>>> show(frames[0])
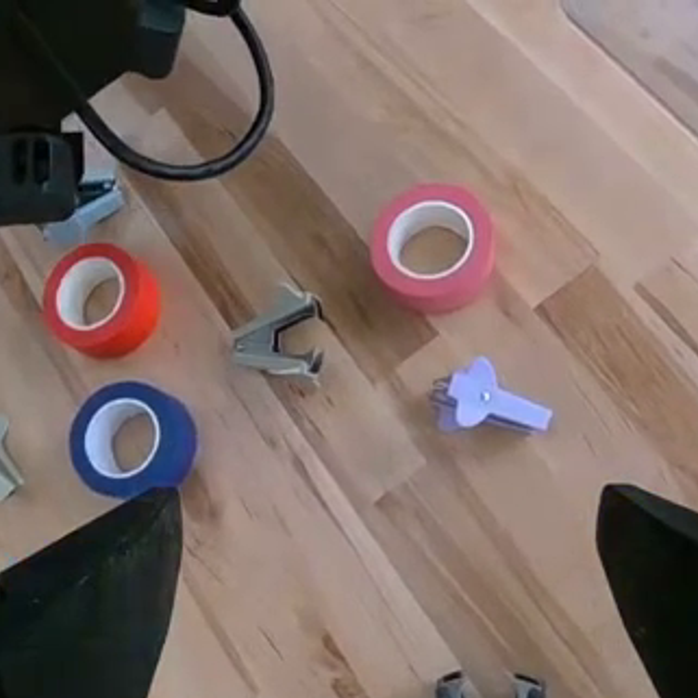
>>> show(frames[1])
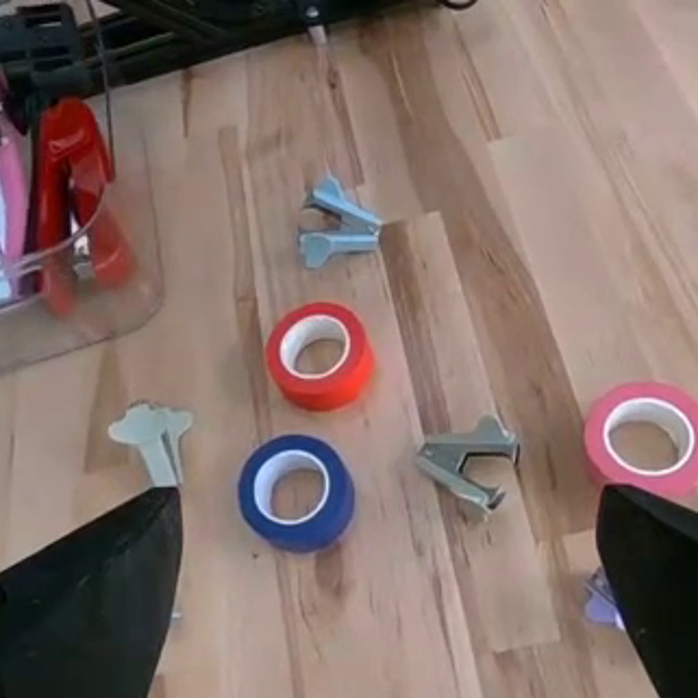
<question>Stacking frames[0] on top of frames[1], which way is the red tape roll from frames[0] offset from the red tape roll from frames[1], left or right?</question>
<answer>left</answer>
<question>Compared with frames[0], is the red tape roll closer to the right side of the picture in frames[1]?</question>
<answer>yes</answer>
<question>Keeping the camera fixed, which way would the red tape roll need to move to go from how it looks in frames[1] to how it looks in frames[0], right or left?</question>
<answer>left</answer>
